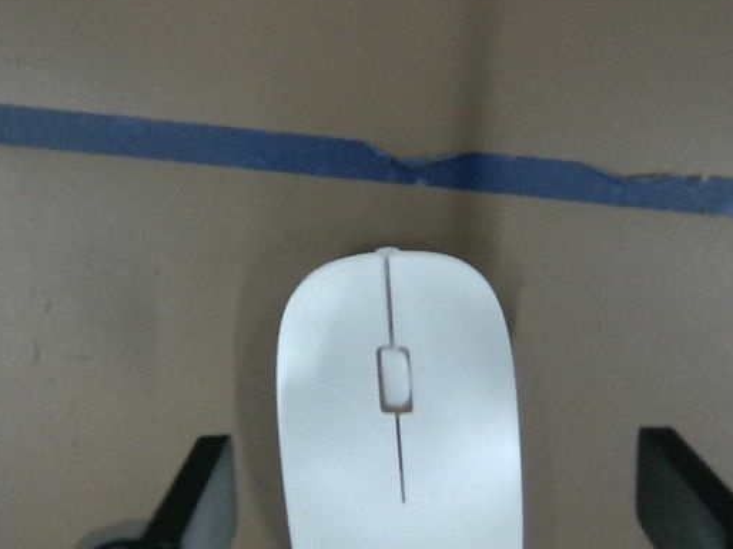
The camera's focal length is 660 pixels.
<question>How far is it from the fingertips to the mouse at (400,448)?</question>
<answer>1.0 centimetres.</answer>
